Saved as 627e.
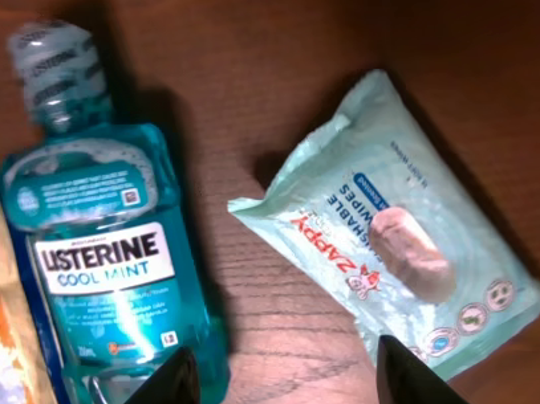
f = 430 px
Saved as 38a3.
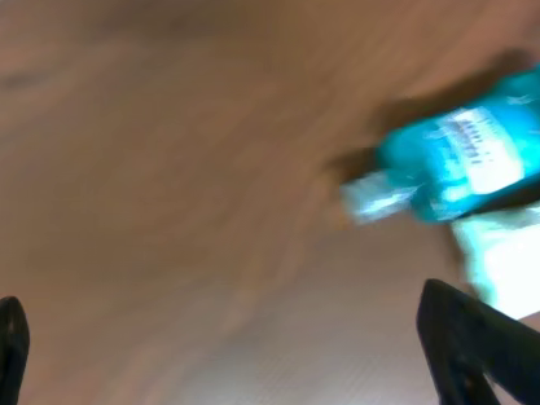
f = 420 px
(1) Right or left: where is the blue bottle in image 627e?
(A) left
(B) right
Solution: (A)
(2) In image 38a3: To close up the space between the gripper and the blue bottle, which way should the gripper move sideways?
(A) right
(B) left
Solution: (A)
